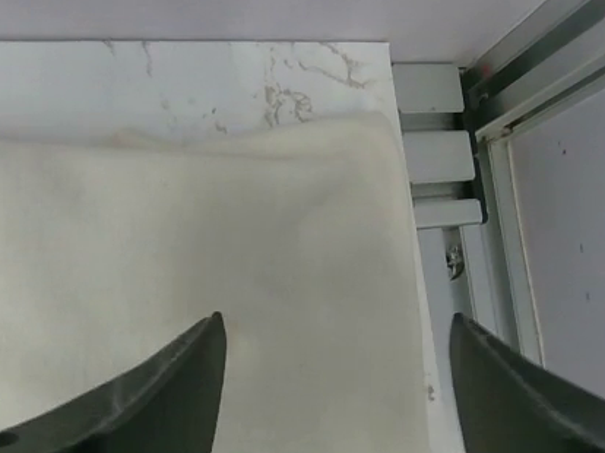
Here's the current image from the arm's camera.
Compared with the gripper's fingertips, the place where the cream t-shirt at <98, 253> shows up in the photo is higher.
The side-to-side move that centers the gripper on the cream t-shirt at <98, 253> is 7 cm to the left.
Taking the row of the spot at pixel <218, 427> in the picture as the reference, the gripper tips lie above it.
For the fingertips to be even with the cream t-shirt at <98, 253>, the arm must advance 3 cm.
